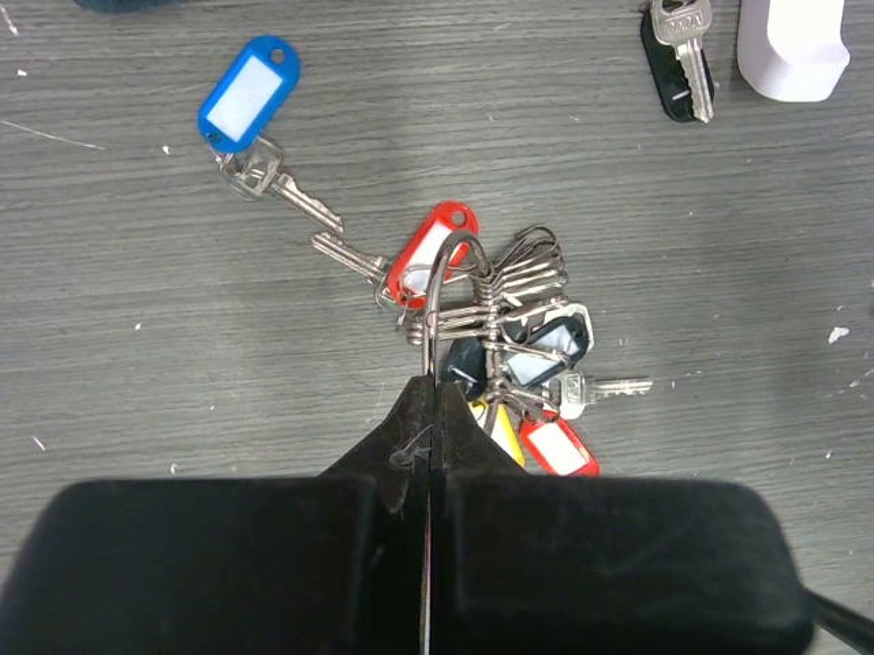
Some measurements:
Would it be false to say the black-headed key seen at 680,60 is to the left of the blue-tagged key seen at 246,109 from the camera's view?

yes

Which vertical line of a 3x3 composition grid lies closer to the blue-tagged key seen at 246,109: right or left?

left

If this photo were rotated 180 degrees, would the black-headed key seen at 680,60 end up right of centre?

no

